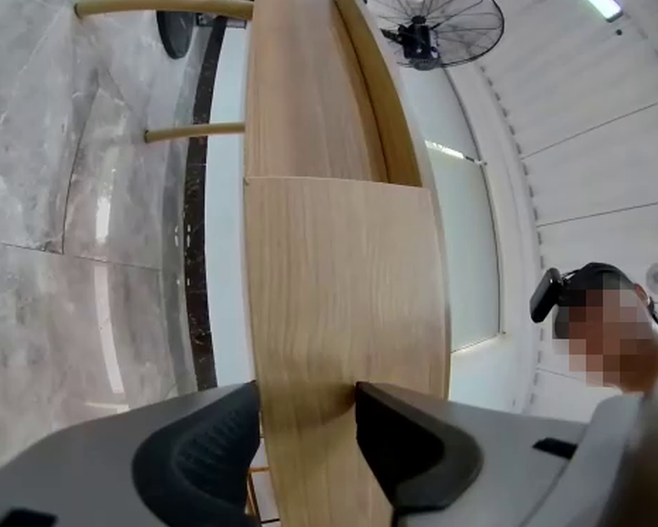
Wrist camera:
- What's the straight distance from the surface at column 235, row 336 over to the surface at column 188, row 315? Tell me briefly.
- Around 0.264 m, point to point.
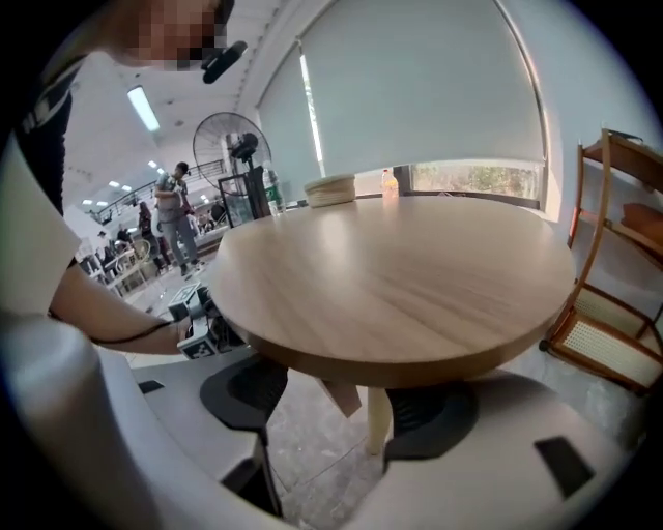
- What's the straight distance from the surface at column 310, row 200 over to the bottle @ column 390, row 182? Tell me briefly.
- Around 0.673 m, point to point.
